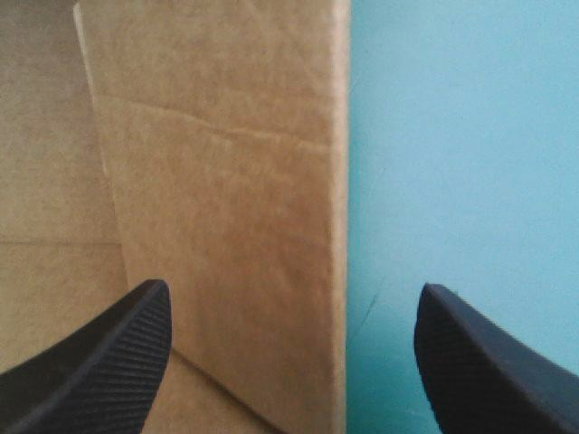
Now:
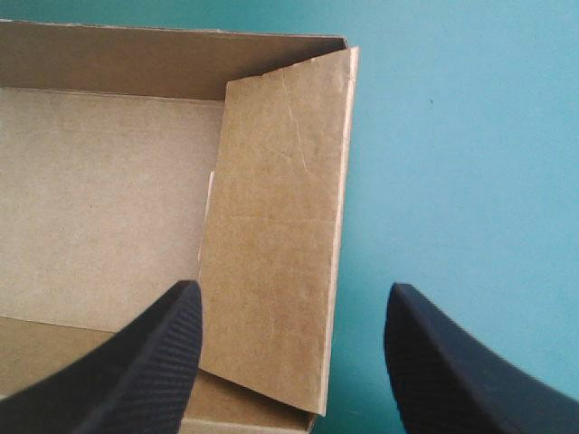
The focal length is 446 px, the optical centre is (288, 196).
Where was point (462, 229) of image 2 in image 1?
[555, 140]
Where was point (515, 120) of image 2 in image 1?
out of view
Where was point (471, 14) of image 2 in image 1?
out of view
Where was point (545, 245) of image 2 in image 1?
out of view
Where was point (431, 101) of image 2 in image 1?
out of view
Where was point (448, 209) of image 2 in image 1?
[532, 115]
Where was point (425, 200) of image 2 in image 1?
[499, 105]
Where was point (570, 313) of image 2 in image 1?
out of view
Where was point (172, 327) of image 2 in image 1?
on the gripper
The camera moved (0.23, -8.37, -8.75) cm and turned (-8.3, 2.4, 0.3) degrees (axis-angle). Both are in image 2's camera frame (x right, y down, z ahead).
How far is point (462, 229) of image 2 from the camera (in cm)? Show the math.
Same point in image 1: (555, 140)
Lens distortion: small
Without the rotation = (555, 140) rotated by (8.3, -2.4, -0.3) degrees = (537, 73)
Parallax in y = 73 - 229 = -156 px
Pixels from centre = 73 - 196 = -123 px
Depth = (focal length · move down - pixels from centre · move ahead) / parallax = (446 · (-8.37) - (-123) · (-8.75)) / (-156) = (-3733.02 - 1076.25) / (-156) = -4809.27 / (-156) = 30.8 cm
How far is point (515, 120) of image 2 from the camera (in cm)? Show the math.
Same point in image 1: out of view, so can't triangulate
Depth by eye ≈ 31.7 cm
